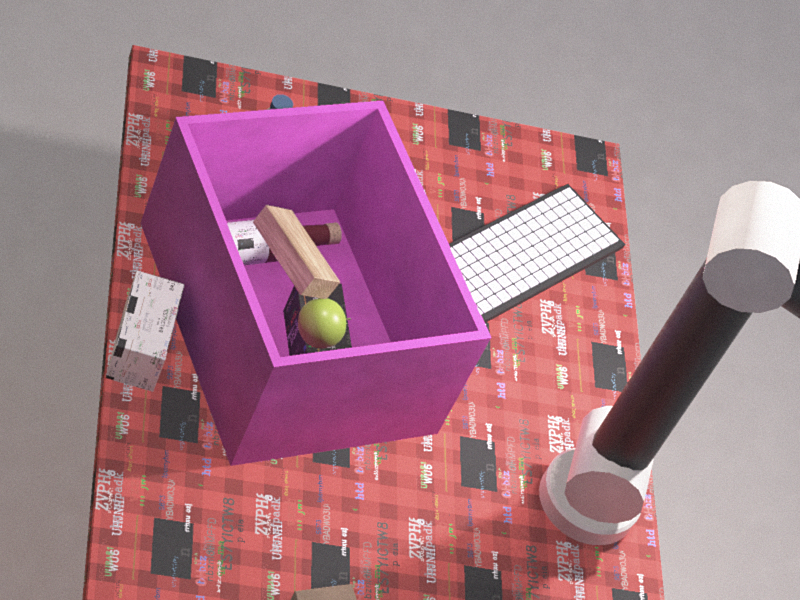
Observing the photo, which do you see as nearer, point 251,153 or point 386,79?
point 251,153

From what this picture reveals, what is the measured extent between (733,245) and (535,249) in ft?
2.42

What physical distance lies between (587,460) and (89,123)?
1.70m

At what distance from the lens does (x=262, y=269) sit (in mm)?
3112

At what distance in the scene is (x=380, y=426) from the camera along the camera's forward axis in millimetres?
2958

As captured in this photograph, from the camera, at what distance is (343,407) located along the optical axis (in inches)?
113.42

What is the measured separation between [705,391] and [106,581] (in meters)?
1.88

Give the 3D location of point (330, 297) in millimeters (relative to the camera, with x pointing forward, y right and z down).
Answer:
(3026, -93, -3)

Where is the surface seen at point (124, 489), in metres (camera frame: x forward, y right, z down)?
(2.831, -0.344, 0.237)

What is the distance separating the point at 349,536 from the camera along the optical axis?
289.0 cm

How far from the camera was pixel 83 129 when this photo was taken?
428.9cm

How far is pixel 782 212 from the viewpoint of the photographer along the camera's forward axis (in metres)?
2.60

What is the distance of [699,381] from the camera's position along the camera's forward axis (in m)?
2.77

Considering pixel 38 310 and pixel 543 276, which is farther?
pixel 38 310

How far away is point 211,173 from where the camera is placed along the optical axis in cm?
304.4

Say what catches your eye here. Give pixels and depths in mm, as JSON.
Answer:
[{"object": "block", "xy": [296, 252], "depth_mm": 2918}]

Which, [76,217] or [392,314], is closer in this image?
[392,314]

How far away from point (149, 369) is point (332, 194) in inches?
17.15
